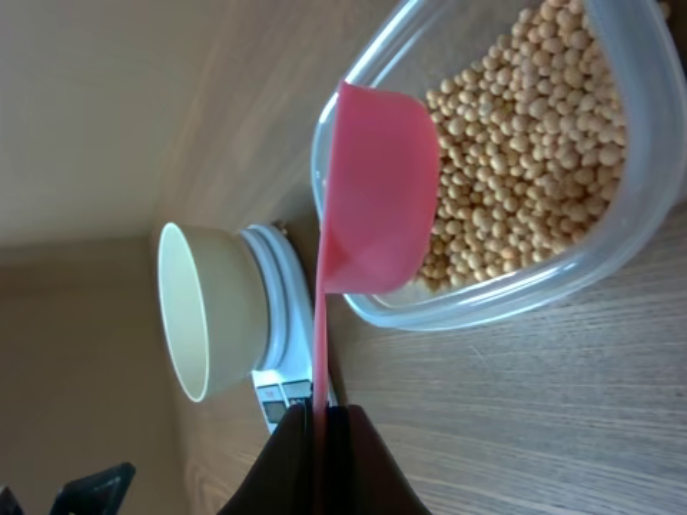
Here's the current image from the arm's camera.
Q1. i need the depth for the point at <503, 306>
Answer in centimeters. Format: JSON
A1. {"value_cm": 15.9}

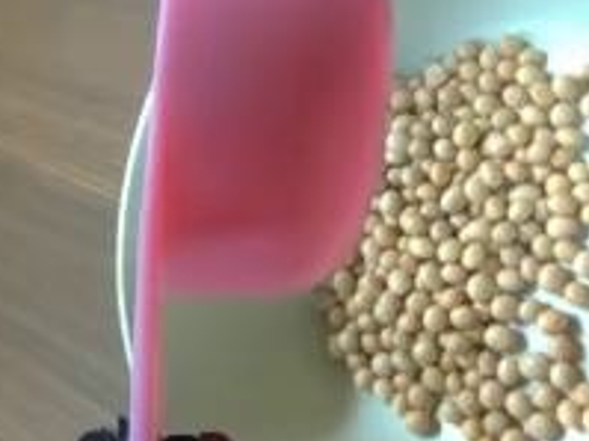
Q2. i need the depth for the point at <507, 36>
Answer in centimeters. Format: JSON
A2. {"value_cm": 26.8}

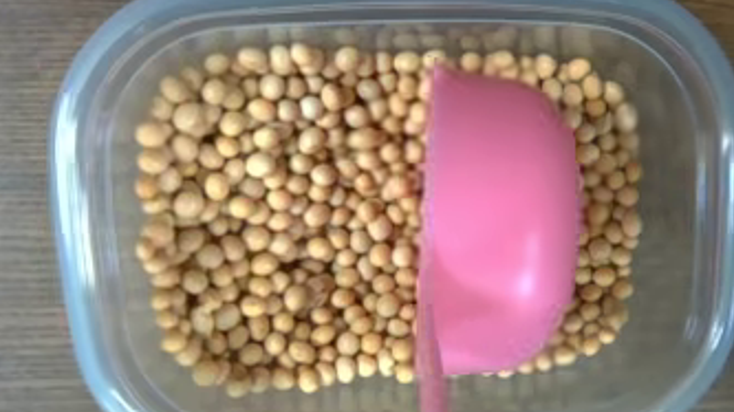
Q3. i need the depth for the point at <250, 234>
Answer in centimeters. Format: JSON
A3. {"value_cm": 20.2}

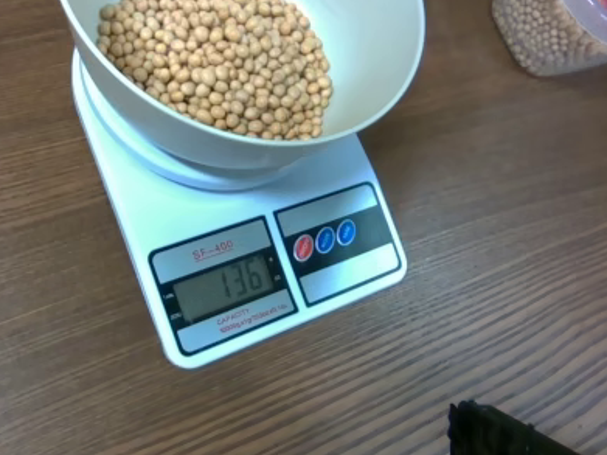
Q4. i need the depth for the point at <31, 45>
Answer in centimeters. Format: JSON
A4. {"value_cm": 27.5}

